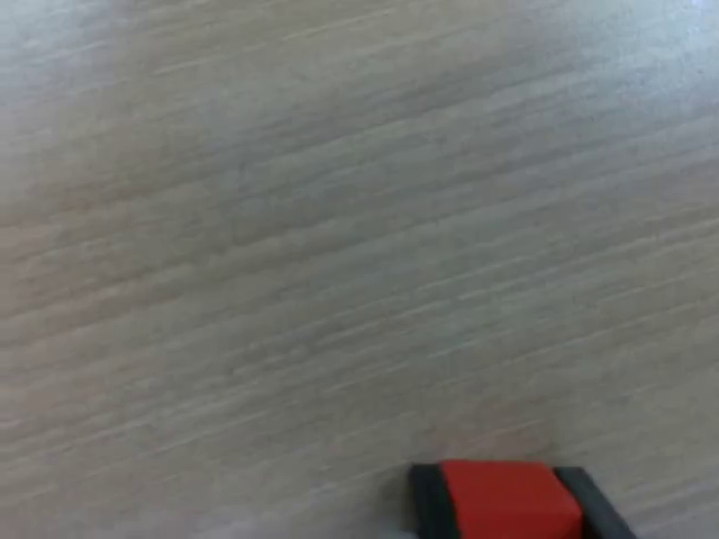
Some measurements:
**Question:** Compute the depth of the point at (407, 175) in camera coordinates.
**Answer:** 15.6 cm

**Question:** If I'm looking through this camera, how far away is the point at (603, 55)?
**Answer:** 15.8 cm

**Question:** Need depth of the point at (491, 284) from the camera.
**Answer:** 16.0 cm

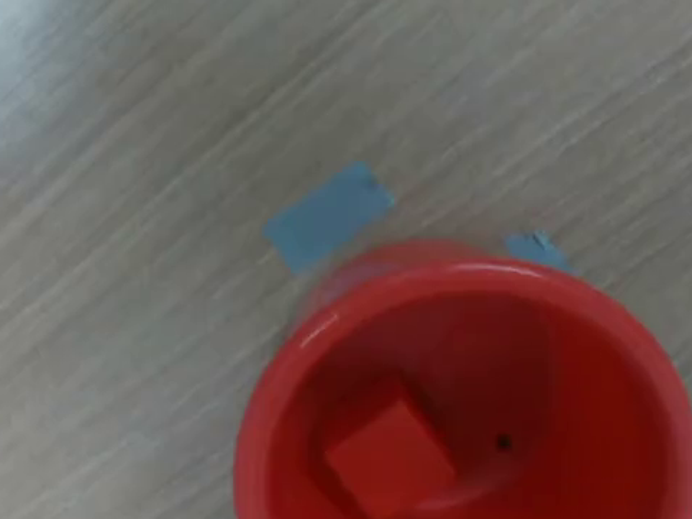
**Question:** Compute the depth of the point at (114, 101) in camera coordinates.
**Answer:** 23.4 cm

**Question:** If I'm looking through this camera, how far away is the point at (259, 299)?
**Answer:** 24.8 cm

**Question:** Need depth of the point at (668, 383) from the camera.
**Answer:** 18.0 cm

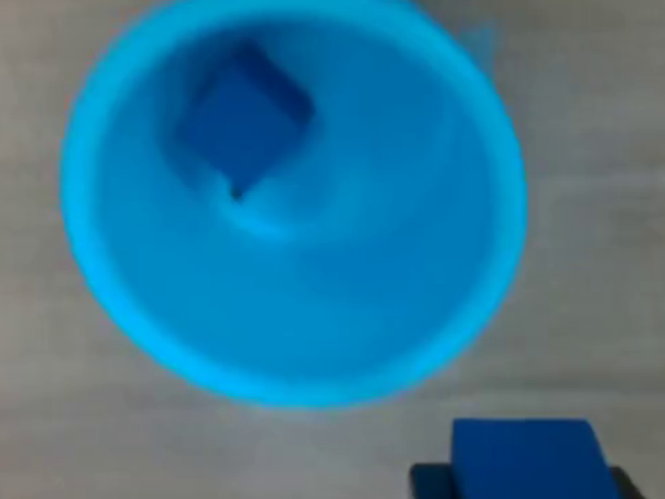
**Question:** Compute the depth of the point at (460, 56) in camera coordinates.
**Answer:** 16.2 cm

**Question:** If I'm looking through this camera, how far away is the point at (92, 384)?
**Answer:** 29.7 cm

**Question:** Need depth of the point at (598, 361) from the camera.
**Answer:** 28.5 cm

